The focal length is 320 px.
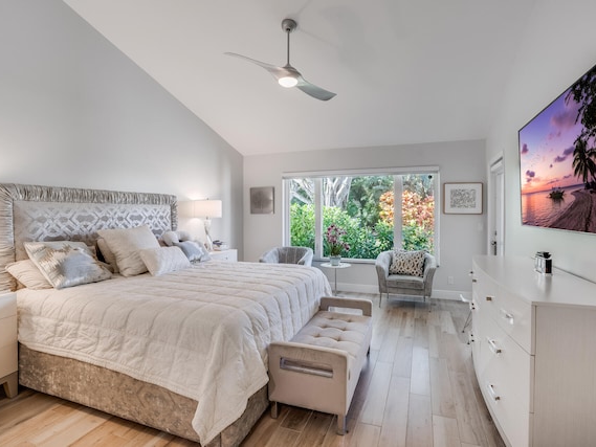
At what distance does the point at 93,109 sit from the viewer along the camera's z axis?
342 centimetres

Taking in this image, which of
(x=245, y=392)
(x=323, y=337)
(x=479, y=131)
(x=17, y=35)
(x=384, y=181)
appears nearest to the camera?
(x=245, y=392)

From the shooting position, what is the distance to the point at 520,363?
1.49 meters

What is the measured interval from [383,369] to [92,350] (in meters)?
2.19

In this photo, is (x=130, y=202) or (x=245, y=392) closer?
(x=245, y=392)

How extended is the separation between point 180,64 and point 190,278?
8.69 ft

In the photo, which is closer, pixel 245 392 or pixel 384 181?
pixel 245 392

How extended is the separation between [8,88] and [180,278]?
212 centimetres

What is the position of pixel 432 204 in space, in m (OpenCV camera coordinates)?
(2.08, -0.29, 4.98)

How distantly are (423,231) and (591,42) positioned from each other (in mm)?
3471

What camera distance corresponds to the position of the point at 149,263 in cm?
308

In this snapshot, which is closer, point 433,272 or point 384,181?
point 433,272

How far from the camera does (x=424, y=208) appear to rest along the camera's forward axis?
198 inches

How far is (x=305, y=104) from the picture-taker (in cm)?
434

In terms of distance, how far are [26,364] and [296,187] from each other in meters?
4.30

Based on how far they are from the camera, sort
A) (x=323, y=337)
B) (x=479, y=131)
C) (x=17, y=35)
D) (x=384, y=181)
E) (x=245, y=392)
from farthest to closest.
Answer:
(x=384, y=181) → (x=479, y=131) → (x=17, y=35) → (x=323, y=337) → (x=245, y=392)

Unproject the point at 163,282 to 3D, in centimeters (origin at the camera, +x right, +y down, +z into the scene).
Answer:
(-111, 48, 271)

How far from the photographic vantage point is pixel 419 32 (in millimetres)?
3005

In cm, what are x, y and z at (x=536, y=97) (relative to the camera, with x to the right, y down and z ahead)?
(192, -101, 257)

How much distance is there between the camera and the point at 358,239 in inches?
215

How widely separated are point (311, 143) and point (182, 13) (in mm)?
2638

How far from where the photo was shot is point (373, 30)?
3042 millimetres

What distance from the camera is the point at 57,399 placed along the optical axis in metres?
2.39
